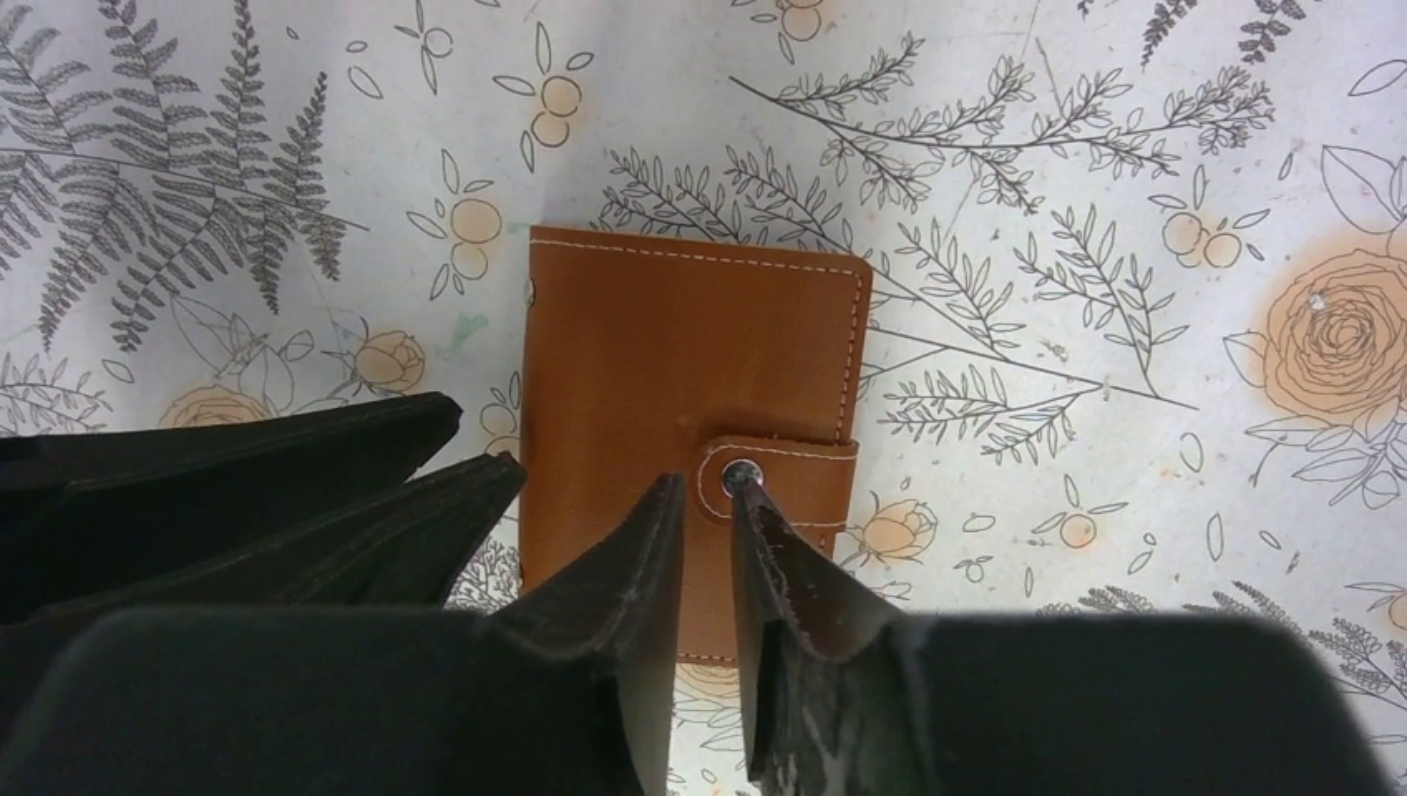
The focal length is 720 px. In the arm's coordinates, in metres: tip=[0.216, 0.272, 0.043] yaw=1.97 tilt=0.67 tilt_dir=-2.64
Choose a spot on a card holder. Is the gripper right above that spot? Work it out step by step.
Card holder: pixel (696, 340)
Going straight down, the gripper lands at: (713, 469)
Offset right in the image ≈ -0.004 m
Offset up in the image ≈ 0.029 m
Image right, in the arm's axes = (cos(yaw), sin(yaw)) = (cos(1.97), sin(1.97)) = (-0.389, 0.921)
Image up, in the arm's axes = (-sin(yaw), cos(yaw)) = (-0.921, -0.389)
Move = offset right × image right + offset up × image up = -0.004 × (-0.389, 0.921) + 0.029 × (-0.921, -0.389) = (-0.025, -0.015) m
New position = tip + move = (0.216, 0.272) + (-0.025, -0.015) = (0.191, 0.257) m
Distance to move = √((-0.025)² + (-0.015)²) = 0.029 m
Lined up (within 0.02 m)? 0.029 ≥ 0.02, so no
